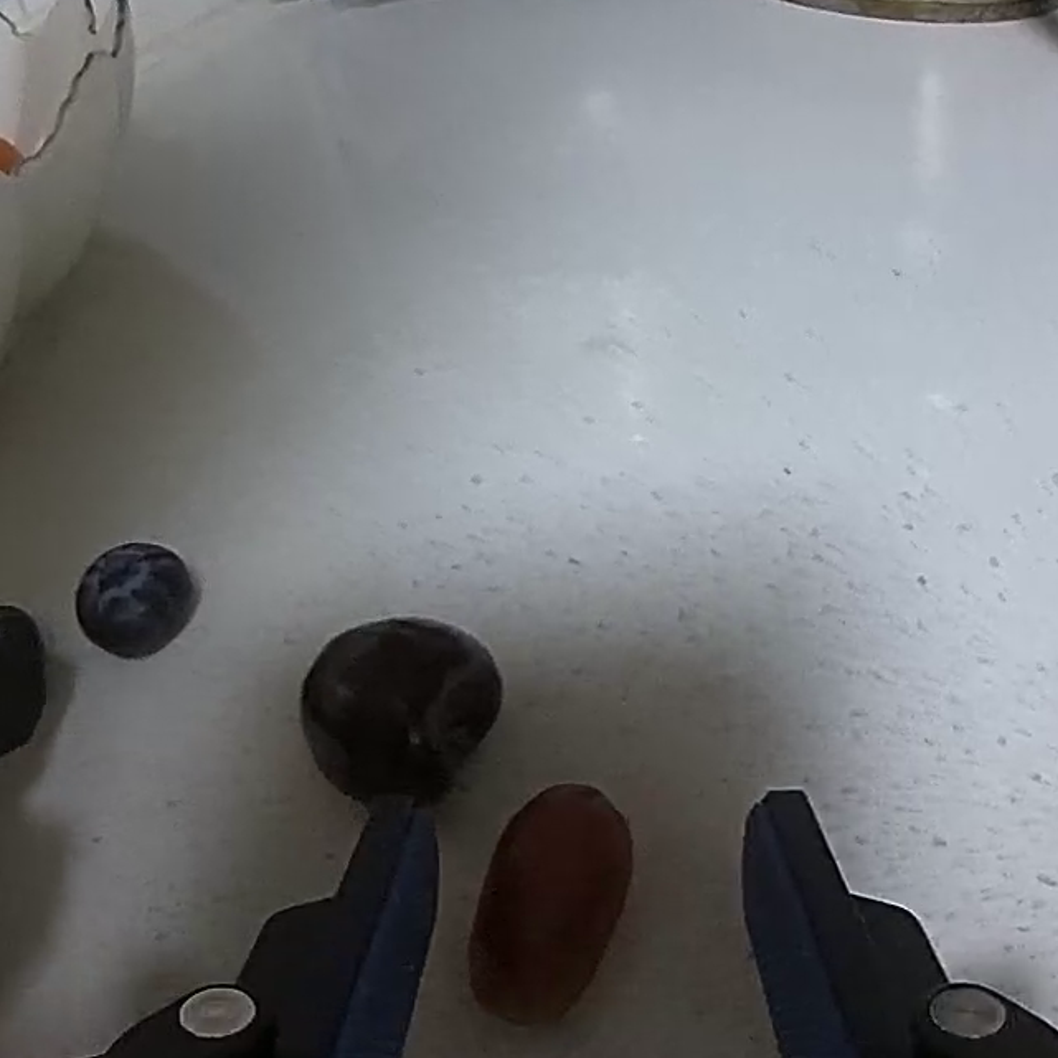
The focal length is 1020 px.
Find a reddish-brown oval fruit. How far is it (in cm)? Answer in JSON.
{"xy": [552, 905], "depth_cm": 12.1}
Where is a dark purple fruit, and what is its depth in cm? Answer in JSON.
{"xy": [395, 695], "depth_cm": 13.6}
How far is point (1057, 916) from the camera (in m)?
0.122
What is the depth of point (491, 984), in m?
0.119
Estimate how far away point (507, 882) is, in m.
0.123
